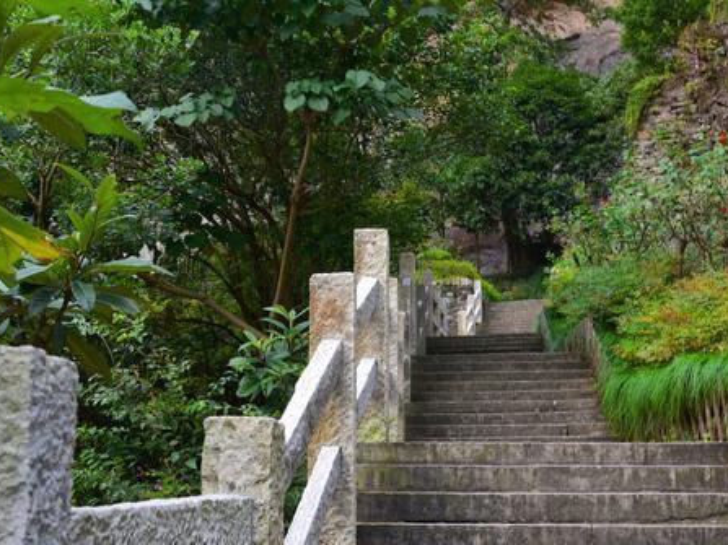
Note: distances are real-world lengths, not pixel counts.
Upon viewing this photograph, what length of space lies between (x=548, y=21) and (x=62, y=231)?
21.4 m

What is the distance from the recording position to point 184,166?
6.14m

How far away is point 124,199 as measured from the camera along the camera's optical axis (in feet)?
18.6

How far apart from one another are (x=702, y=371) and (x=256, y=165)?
12.3 ft

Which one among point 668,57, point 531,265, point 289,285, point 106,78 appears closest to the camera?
point 106,78

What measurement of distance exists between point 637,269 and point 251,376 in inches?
199

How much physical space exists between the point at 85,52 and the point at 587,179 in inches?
650

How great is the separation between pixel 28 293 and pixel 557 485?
10.5ft

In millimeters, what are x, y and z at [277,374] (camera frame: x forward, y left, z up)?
(4338, 394, -470)

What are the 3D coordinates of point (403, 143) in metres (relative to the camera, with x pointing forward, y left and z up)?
(7.87, -0.33, 1.08)

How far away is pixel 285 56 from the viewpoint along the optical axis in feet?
20.7

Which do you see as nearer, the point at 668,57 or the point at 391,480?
the point at 391,480

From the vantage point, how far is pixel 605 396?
689 cm

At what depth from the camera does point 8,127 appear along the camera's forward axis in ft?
7.69

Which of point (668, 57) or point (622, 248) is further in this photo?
point (668, 57)

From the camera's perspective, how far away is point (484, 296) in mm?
21570

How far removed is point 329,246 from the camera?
25.0ft

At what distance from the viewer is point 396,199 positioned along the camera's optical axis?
9053 mm

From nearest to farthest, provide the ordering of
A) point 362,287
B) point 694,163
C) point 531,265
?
point 362,287 < point 694,163 < point 531,265

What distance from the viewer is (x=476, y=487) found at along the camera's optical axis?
496cm

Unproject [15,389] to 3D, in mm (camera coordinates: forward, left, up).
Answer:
(840, 303, -102)

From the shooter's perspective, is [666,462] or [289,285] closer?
[666,462]

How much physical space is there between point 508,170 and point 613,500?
17.6m
